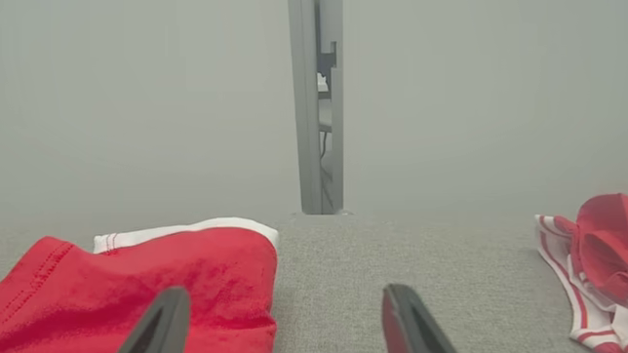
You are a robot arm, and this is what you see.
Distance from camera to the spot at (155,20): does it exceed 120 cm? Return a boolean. false
